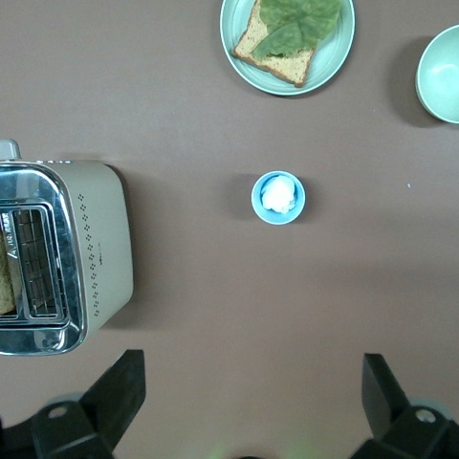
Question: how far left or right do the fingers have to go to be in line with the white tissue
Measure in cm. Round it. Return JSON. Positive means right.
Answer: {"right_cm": 1}

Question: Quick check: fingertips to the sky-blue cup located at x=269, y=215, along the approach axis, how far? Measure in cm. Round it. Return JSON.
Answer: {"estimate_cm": 42}

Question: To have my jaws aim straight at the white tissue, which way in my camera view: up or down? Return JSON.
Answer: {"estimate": "up"}

